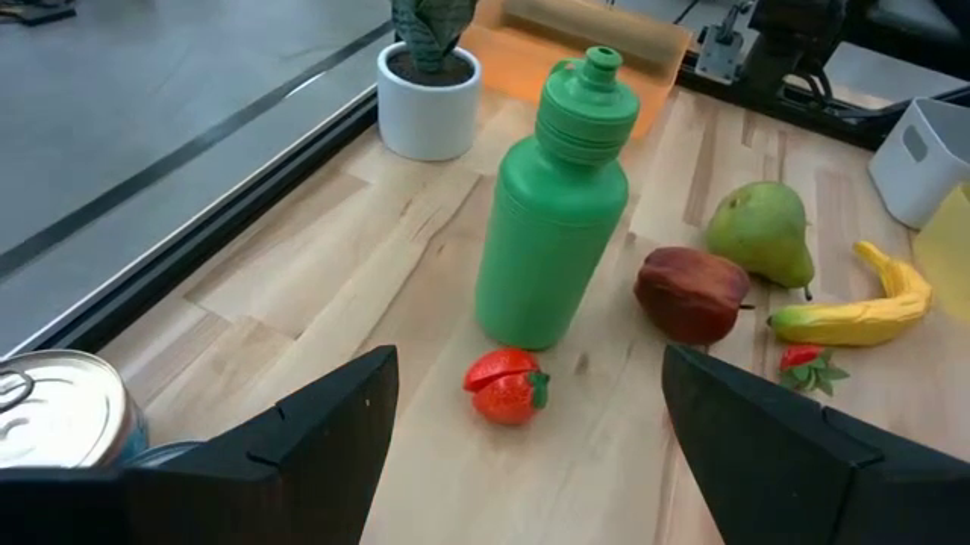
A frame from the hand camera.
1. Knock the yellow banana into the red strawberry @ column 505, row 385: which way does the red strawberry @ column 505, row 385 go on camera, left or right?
left
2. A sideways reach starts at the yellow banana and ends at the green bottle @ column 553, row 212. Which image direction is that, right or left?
left
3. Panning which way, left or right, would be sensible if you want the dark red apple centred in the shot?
right
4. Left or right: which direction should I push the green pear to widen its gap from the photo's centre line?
right
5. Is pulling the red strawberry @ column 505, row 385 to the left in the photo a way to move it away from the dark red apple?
yes
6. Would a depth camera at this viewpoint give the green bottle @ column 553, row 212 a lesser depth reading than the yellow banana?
yes
